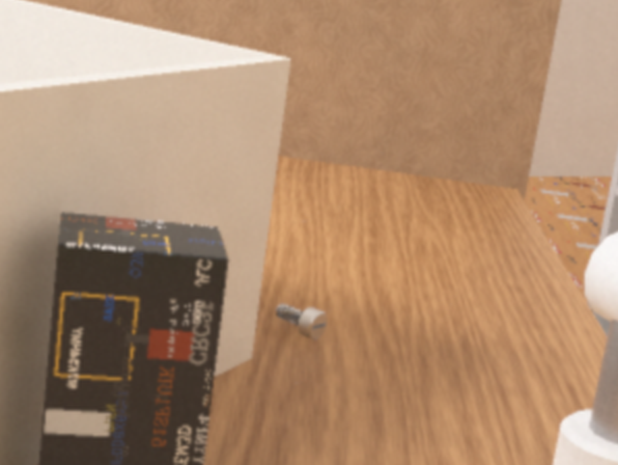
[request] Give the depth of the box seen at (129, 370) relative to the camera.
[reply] 70.0 cm
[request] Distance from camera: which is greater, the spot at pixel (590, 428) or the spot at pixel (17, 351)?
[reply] the spot at pixel (590, 428)
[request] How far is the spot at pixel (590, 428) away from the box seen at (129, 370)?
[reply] 31.3 cm
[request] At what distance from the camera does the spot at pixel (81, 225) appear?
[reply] 71.3 cm
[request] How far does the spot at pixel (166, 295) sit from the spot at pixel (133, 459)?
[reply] 9.2 cm
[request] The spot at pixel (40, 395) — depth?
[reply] 76.4 cm
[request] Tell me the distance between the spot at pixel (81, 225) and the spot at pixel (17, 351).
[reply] 8.1 cm
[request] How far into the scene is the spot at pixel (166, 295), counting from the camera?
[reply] 69.1 cm
